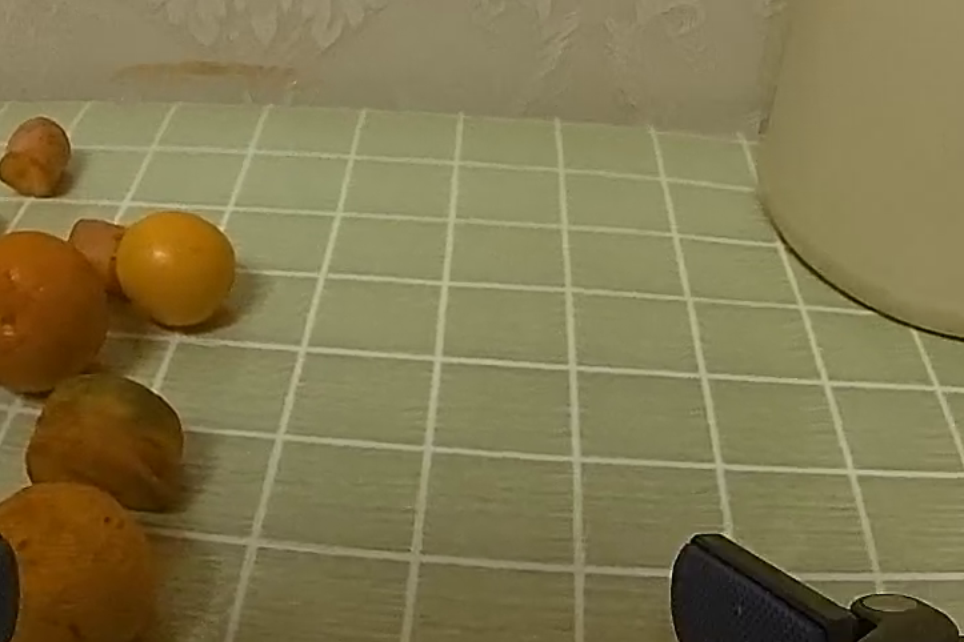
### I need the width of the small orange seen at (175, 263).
Maybe 35 mm.

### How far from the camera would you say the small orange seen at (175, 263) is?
The depth is 276 mm.

